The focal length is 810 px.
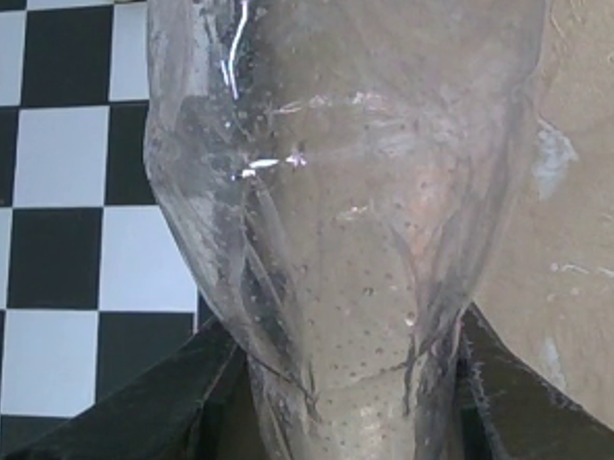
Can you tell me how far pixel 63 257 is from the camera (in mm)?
290

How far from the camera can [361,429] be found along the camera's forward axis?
0.087 metres

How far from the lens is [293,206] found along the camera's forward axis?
3.14 inches

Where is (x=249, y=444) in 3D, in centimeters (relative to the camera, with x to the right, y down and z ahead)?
(-0.6, 2.4, 9.6)

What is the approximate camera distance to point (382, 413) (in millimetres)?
86

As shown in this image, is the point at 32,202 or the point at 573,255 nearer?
the point at 573,255

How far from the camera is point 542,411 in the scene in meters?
0.084

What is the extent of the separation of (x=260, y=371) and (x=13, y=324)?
217mm

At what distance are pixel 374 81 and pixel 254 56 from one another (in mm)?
12

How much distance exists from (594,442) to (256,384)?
0.136 ft

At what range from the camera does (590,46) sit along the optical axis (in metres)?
0.259

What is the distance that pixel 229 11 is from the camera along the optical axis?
7.7 centimetres

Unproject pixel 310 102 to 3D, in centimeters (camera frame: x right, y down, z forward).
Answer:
(0.0, -1.2, 7.7)

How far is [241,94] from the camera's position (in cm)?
7.8

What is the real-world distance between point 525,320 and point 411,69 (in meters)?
0.198

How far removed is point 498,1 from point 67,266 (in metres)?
0.234

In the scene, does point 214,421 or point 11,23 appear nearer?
point 214,421

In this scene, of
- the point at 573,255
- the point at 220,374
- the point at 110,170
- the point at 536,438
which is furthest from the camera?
the point at 110,170

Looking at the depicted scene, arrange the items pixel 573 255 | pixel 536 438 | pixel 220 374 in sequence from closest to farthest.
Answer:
pixel 536 438
pixel 220 374
pixel 573 255

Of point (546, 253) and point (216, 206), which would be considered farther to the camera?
point (546, 253)

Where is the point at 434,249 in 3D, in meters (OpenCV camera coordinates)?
(0.013, 0.002, 0.081)

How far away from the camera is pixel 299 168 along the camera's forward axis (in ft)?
0.257

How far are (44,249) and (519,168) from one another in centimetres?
16.5
